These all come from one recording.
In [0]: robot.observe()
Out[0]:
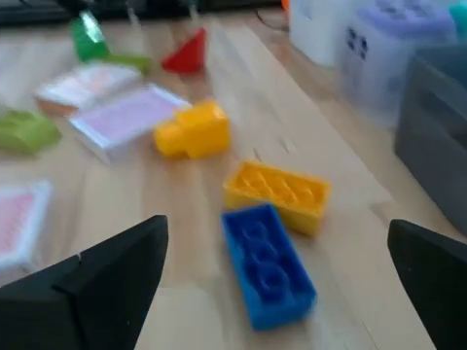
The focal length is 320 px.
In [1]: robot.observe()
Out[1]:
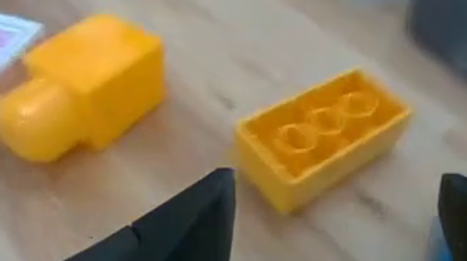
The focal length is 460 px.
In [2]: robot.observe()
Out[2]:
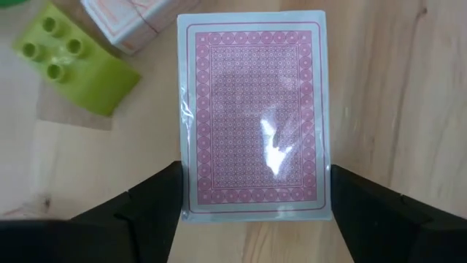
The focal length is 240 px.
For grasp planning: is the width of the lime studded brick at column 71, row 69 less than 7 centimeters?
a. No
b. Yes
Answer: b.
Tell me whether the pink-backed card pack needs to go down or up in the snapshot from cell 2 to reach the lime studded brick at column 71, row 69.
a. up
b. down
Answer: a.
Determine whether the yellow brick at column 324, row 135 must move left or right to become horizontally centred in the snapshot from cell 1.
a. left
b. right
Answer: a.
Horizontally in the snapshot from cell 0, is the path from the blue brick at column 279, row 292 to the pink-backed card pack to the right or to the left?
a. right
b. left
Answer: b.
